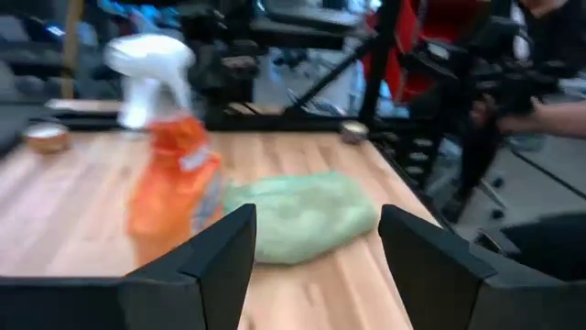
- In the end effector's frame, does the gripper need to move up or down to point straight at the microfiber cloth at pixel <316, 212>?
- down
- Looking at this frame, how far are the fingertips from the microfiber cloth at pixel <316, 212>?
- 35.4 cm
